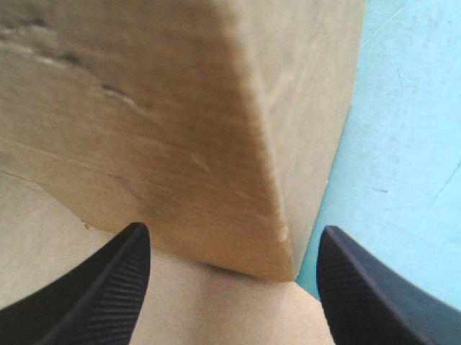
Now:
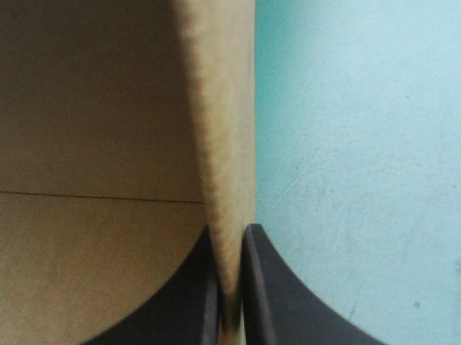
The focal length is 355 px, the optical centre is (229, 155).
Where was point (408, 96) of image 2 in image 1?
out of view
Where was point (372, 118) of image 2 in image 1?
out of view
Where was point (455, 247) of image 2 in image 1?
out of view
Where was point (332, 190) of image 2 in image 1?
[449, 22]
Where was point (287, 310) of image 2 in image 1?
on the gripper
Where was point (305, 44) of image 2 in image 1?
out of view
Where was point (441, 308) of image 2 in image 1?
out of view
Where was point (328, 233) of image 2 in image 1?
[439, 72]
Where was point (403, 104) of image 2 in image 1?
out of view
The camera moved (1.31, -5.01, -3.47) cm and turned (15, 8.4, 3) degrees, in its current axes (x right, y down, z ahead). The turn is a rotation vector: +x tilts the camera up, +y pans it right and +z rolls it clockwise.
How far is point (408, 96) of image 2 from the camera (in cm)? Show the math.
In image 1: out of view, so can't triangulate
Estimated depth ≈ 30.9 cm
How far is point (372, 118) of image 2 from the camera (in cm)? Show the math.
In image 1: out of view, so can't triangulate
Estimated depth ≈ 30.0 cm
